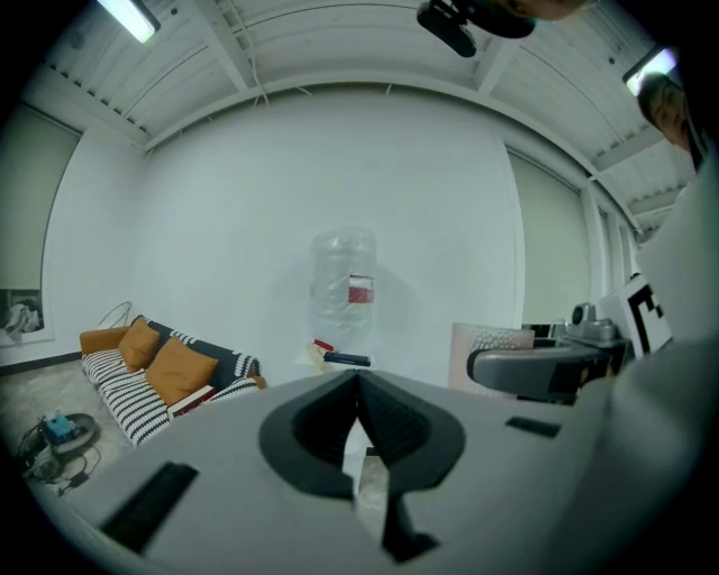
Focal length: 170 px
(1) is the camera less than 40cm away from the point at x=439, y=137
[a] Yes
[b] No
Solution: [b]
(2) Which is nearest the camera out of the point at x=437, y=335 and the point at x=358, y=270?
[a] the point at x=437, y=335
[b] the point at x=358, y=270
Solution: [b]
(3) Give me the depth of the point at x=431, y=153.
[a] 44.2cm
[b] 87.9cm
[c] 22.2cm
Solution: [b]
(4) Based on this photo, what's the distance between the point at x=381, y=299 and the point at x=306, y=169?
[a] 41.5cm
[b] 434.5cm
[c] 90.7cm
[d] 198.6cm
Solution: [c]
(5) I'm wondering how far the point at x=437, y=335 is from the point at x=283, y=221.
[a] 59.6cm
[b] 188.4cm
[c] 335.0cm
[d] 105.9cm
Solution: [d]
